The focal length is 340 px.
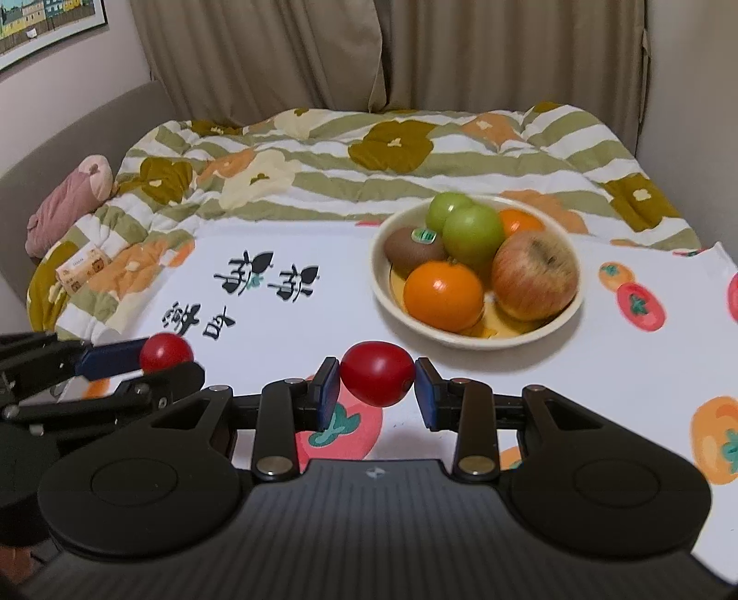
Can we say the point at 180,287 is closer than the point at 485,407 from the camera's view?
No

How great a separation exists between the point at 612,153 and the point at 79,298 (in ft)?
4.89

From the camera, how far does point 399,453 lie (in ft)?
0.69

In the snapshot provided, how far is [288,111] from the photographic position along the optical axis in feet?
4.09

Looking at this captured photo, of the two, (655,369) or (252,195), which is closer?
(655,369)

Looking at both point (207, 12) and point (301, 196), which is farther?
point (207, 12)

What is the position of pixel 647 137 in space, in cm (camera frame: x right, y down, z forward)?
(106.5, -56.6, 92.3)

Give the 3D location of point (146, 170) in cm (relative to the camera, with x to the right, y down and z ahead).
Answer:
(-81.5, -40.6, 99.2)

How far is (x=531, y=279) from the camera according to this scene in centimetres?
22.6

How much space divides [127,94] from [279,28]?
727 millimetres

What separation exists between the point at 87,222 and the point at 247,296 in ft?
2.87

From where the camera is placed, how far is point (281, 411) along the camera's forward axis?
0.08 metres

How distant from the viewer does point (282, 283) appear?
1.139ft

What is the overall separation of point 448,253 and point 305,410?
219mm

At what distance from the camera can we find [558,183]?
27.27 inches

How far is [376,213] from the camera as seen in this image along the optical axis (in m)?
0.75

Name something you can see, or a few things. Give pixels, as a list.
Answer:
- bowl [475,339]

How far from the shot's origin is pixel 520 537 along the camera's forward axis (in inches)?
1.44
